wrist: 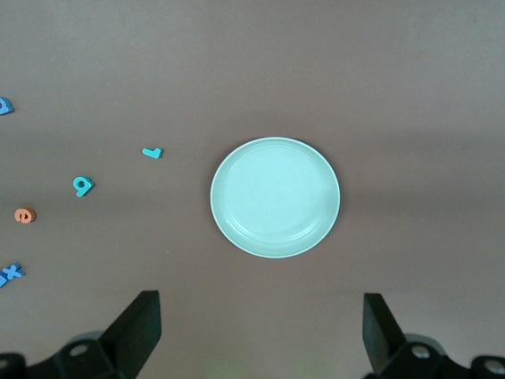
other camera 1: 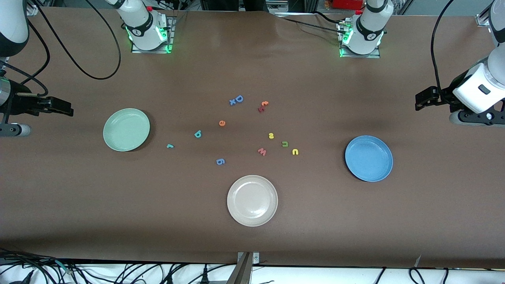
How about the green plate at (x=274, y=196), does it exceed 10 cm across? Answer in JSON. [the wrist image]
{"answer": true}
